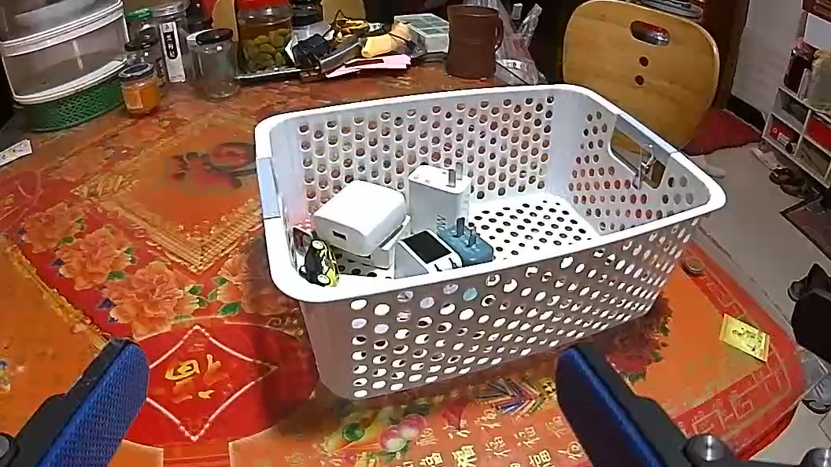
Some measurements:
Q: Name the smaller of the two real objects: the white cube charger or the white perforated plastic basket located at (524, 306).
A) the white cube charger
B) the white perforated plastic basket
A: A)
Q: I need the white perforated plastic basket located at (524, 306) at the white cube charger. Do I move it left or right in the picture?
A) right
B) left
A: B)
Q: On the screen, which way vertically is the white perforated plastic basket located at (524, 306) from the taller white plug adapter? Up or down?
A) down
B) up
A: A)
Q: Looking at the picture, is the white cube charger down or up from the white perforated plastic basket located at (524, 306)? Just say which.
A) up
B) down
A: A)
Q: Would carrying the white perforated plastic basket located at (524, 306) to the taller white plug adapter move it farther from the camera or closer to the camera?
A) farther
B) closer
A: A)
